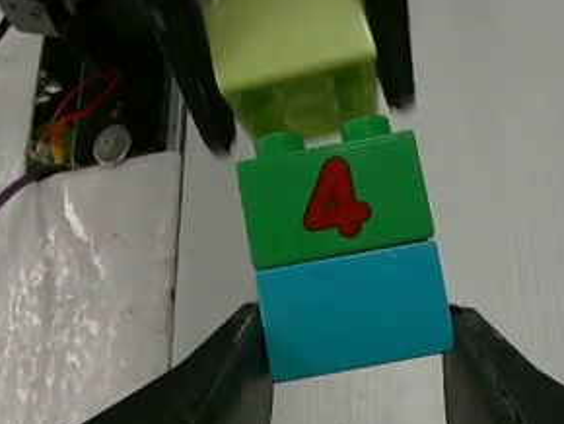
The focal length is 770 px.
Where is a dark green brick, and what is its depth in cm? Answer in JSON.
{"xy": [380, 160], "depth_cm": 13.4}
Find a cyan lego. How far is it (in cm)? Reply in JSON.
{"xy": [362, 310], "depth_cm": 13.1}
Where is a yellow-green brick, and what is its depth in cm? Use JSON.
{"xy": [290, 47], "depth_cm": 14.9}
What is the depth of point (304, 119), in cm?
16.4
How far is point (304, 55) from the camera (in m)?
0.149
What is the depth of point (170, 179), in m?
0.499
